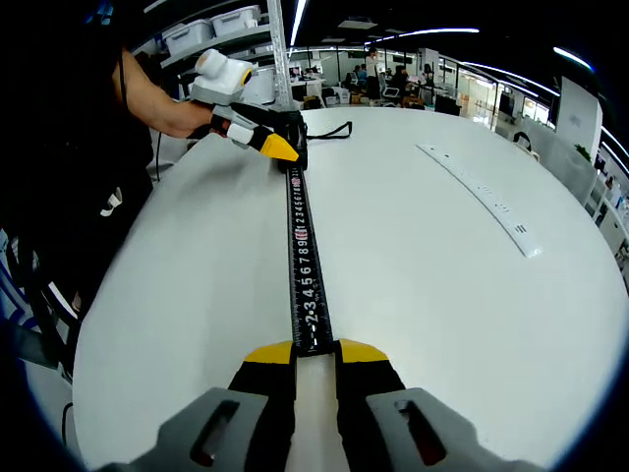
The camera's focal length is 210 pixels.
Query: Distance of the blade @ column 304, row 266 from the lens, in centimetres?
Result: It's about 15.6 centimetres away.
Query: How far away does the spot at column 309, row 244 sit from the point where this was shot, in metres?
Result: It's about 0.173 metres away.
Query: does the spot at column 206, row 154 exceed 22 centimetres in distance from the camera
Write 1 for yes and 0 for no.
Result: 1
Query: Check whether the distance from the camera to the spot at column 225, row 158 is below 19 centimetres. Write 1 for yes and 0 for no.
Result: 0
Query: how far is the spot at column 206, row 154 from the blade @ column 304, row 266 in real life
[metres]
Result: They're about 0.436 metres apart.
